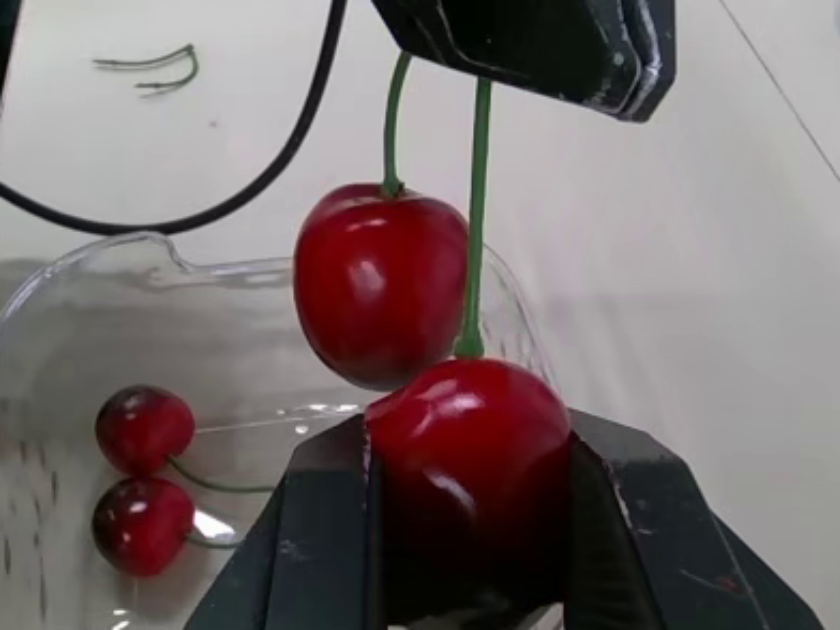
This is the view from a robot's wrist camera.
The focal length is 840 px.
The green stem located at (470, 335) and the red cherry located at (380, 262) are 0.6 inches apart.
